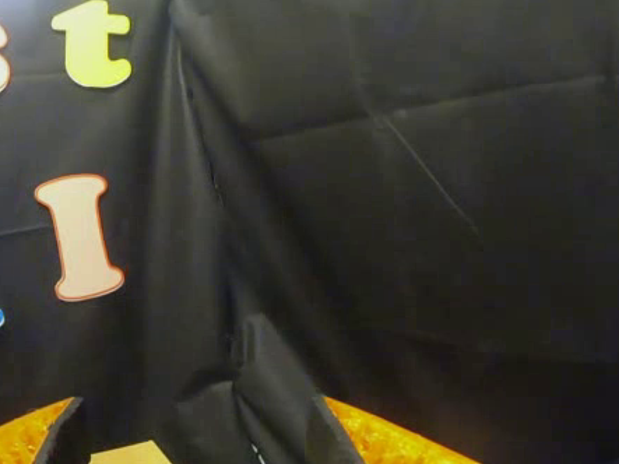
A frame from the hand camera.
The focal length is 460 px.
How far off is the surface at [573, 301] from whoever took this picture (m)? 0.442 m
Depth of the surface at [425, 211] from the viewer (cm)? 57.9 cm
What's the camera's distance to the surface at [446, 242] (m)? 0.564 m
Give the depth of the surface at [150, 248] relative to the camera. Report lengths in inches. 38.2 in
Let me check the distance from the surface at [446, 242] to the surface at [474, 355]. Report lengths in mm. 174 mm
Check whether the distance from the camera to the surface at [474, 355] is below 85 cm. Yes
